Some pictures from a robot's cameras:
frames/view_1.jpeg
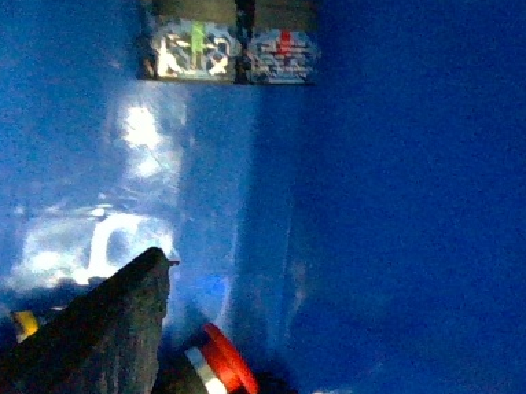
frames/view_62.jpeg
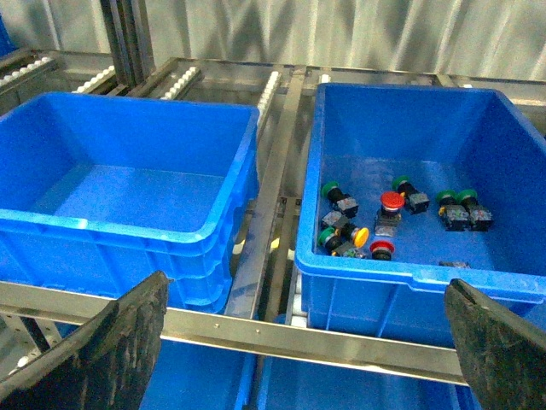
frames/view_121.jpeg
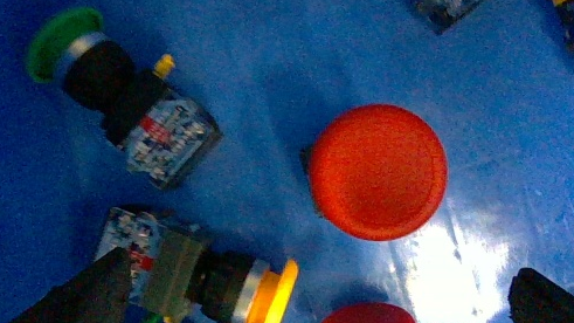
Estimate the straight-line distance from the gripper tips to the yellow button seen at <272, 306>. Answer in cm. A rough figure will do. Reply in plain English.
7 cm away.
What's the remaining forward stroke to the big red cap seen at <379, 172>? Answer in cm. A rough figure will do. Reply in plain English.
Still 3 cm.
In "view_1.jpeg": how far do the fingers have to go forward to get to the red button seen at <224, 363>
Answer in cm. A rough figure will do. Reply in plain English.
About 7 cm, forward only.
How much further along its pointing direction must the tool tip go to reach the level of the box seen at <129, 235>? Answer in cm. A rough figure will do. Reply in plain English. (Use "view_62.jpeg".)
Around 24 cm to go.
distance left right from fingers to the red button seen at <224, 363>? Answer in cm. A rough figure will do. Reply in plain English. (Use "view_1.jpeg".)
Probably 6 cm to the left.
